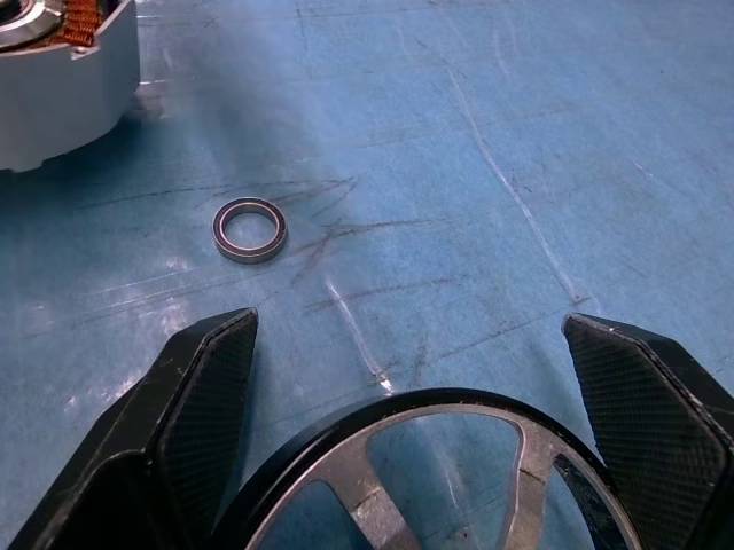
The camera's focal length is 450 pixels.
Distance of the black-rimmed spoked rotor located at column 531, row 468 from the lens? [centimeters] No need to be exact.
Depth: 8 cm.
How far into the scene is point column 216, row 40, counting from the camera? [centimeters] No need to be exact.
17 cm or so.
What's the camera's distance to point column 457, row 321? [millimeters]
Maybe 128 mm.
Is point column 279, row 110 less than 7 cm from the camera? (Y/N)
N
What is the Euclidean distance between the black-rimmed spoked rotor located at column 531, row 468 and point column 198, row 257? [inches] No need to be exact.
Straight line: 4 in.
